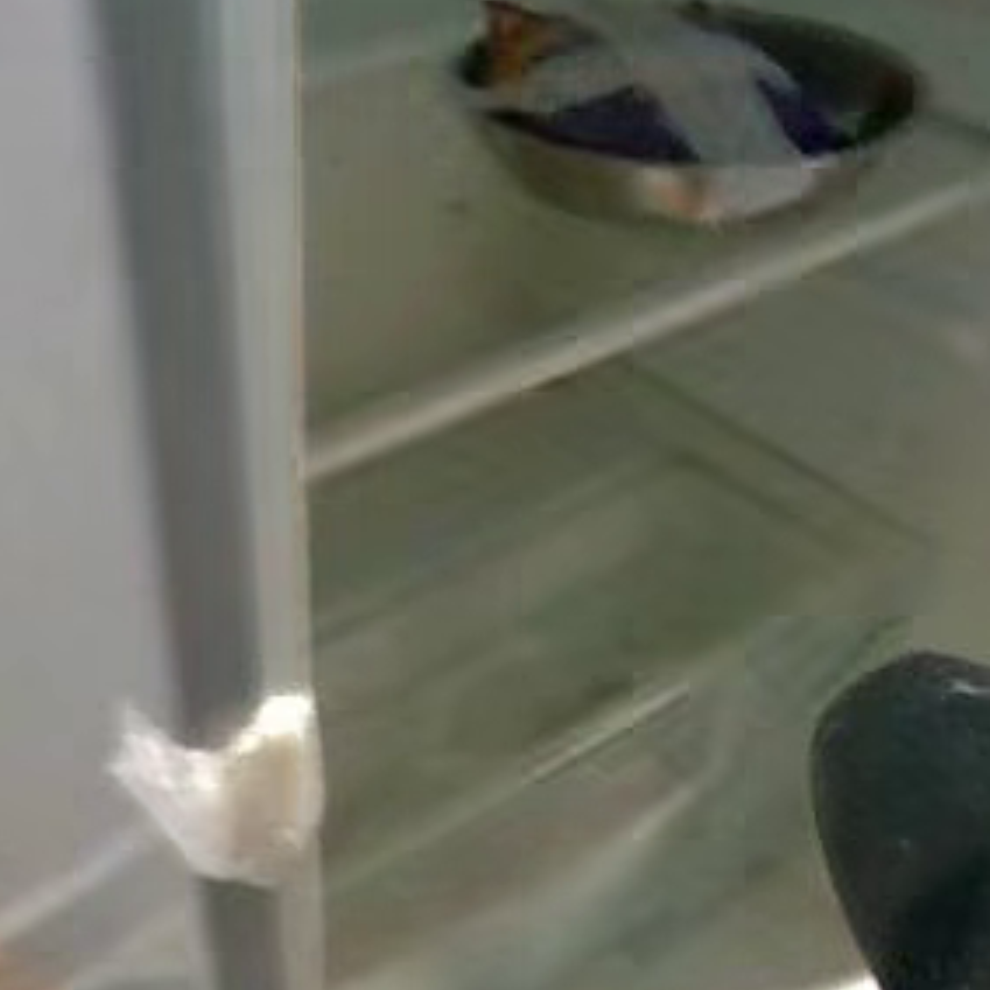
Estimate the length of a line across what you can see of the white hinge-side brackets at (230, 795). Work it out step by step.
Physical size ≈ 4.1 cm
Endpoints: (139, 807), (323, 783)
Size in pixels = √((323 − 139)² + (807 − 783)²) = 186 px
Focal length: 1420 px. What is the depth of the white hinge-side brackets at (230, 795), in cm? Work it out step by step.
Distance = focal length × physical size / size in pixels = 1420 × 4.1 / 186 = 31.3 cm
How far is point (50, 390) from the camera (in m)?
0.252
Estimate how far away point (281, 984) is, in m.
0.360
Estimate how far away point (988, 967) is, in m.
0.079
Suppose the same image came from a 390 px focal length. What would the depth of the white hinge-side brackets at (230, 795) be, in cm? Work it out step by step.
Distance = focal length × physical size / size in pixels = 390 × 4.1 / 186 = 8.6 cm
